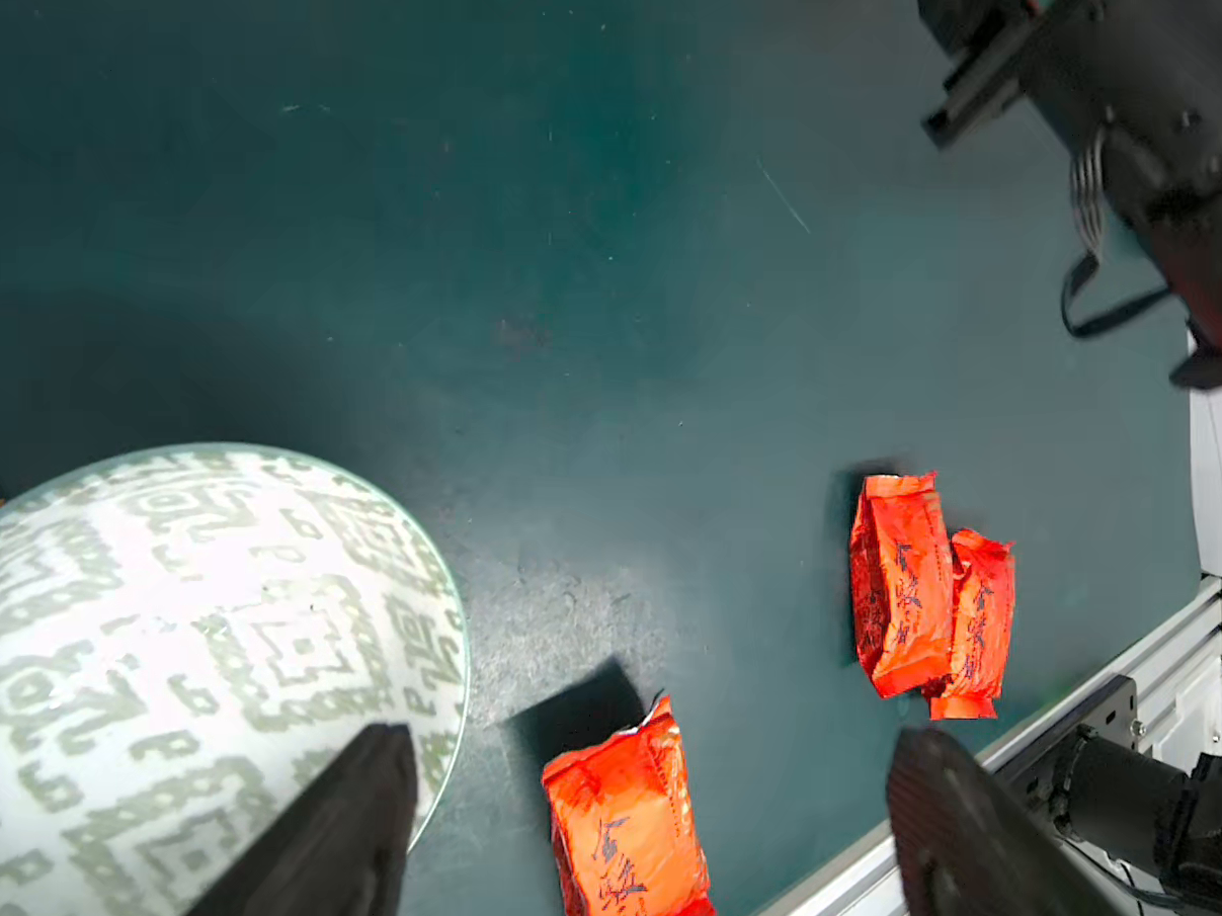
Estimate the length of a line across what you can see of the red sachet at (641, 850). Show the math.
Physical size ≈ 5.3 cm
Opposite edges: (558, 867), (696, 839)
Size in pixels = √((696 - 558)² + (867 - 839)²) = 141 px
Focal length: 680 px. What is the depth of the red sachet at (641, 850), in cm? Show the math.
Distance from the camera = focal length × physical size / size in pixels = 680 × 5.3 / 141 = 25.6 cm
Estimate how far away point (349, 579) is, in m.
0.193
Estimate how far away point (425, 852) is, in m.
0.228
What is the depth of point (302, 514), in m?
0.181
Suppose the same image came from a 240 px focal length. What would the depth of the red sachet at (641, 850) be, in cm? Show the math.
Distance from the camera = focal length × physical size / size in pixels = 240 × 5.3 / 141 = 9.0 cm
